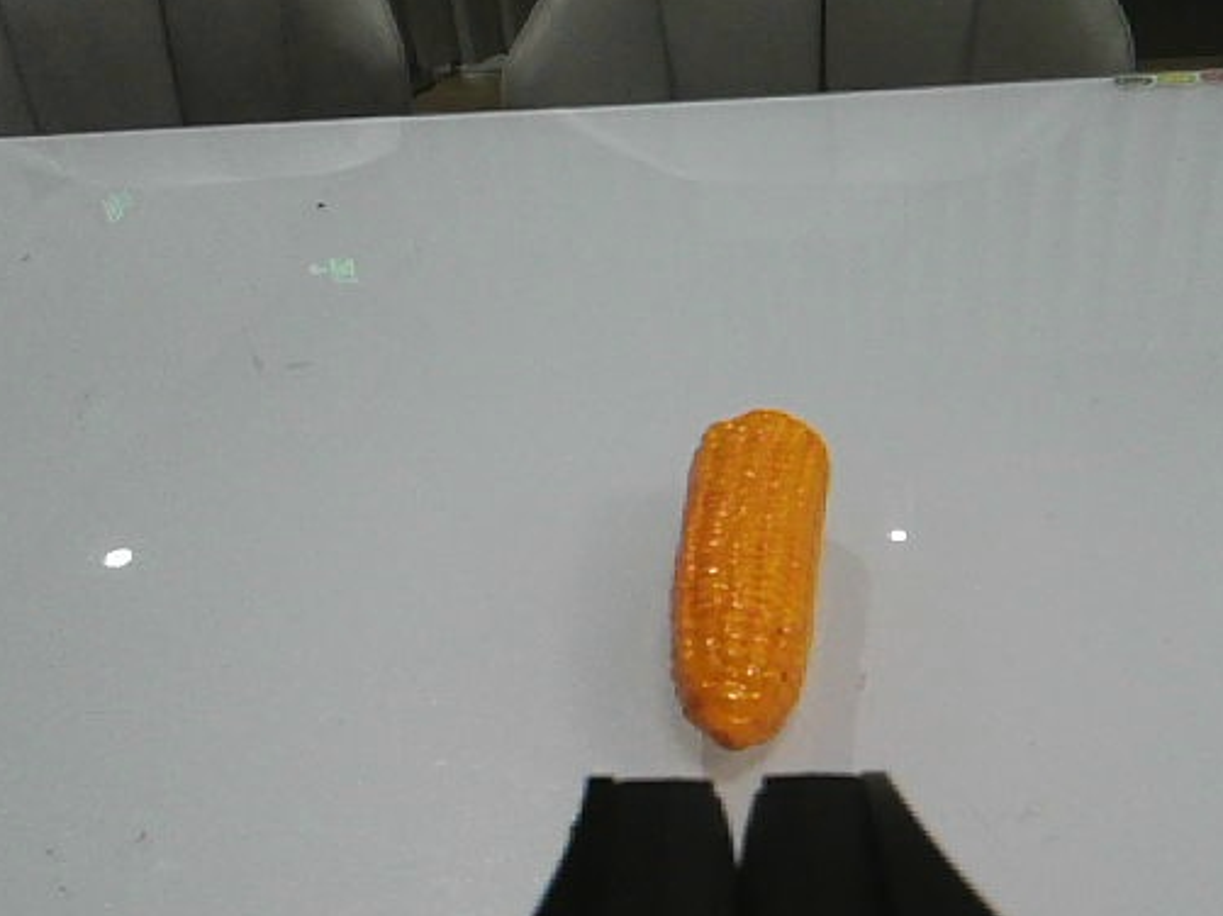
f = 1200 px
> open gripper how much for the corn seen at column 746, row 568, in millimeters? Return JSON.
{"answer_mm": 41}
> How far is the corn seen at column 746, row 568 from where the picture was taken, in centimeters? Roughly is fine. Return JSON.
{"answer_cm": 33}
